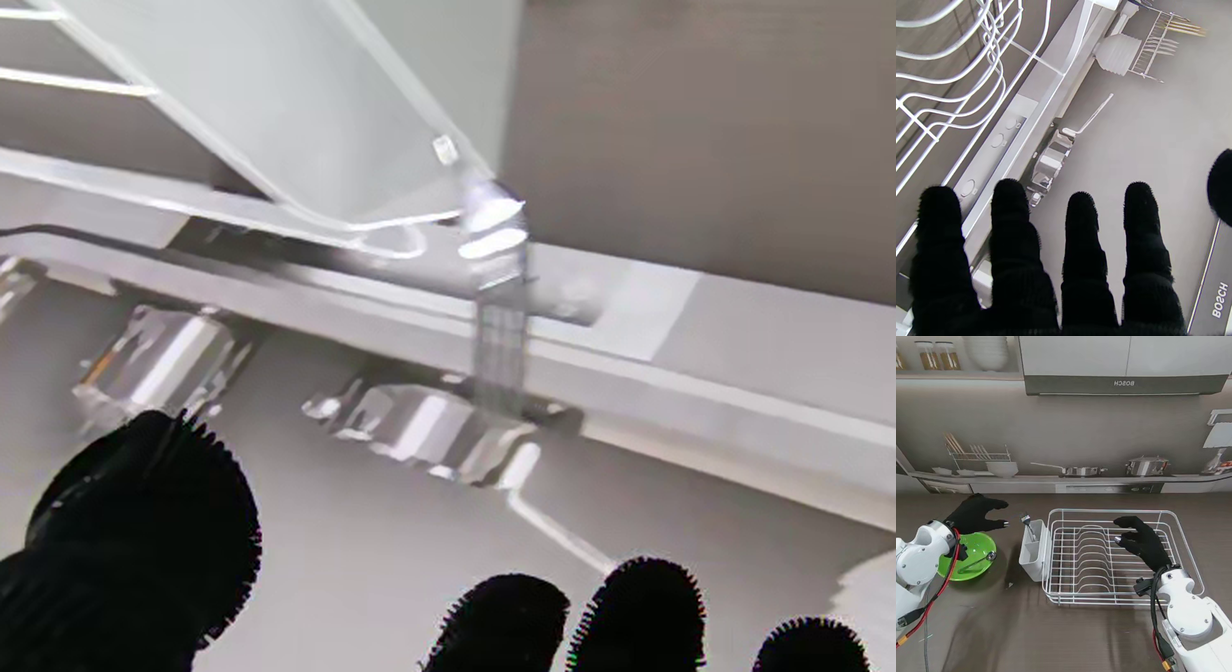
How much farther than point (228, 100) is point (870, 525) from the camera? Depth difference is 142mm.
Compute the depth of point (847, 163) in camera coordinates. About 322mm.
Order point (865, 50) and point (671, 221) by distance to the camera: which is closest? That would be point (865, 50).
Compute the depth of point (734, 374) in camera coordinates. Roughly 417mm from the viewpoint.
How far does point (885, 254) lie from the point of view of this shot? I'd say 365mm.
